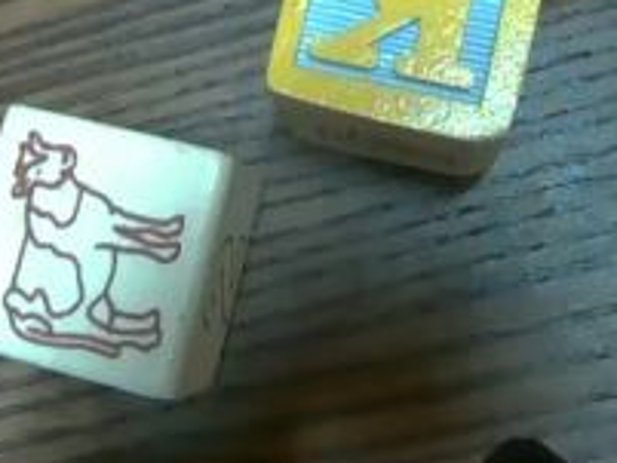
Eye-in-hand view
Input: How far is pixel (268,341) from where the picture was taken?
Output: Roughly 14.5 cm from the viewpoint.
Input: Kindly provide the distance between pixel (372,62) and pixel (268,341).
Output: roughly 4.8 cm
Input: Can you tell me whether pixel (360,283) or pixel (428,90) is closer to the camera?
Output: Pixel (428,90), by the look of it.
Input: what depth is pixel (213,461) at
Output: Around 14.5 cm.
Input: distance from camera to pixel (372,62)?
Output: About 11.7 cm.
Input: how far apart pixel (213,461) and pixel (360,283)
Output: Around 3.3 cm, point to point.
